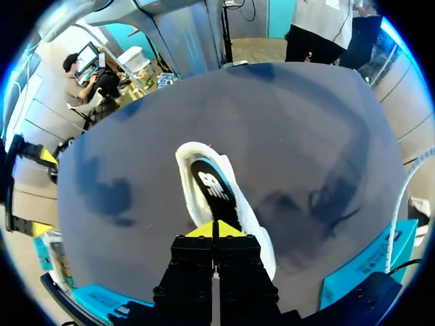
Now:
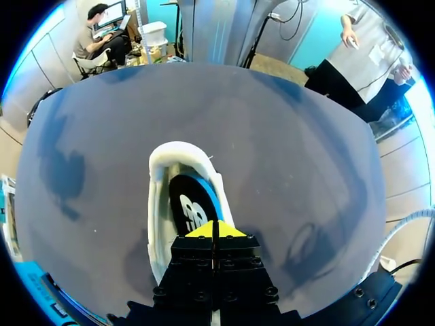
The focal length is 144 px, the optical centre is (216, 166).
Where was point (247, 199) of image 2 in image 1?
[250, 167]
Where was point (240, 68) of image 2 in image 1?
[218, 70]
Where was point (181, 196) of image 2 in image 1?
[199, 173]
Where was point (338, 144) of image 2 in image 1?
[322, 99]
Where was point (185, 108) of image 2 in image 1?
[187, 118]
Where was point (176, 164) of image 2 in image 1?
[189, 155]
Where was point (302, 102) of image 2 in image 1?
[276, 77]
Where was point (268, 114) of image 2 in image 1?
[250, 98]
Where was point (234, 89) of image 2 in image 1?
[217, 89]
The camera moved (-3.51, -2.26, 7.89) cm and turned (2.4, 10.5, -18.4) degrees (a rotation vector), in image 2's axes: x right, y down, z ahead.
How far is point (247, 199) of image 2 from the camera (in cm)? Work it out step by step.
Same point in image 1: (250, 167)
Lens distortion: small
With the camera's turn undone = (250, 167) rotated by (-2.4, -10.5, 18.4) degrees = (221, 179)
Shift in x = 221 - 247 = -26 px
Pixels from centre = 221 - 216 = 5 px
Depth = (focal length * move right - pixels from centre * move ahead) / shift = (144 * (-3.51) - 5 * 7.89) / (-26) = (-505.44 - 39.45) / (-26) = -544.89 / (-26) = 21.0 cm
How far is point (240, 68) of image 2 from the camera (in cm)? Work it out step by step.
Same point in image 1: (218, 70)
Lens distortion: too large to triangulate
Depth by eye ~ 30.4 cm
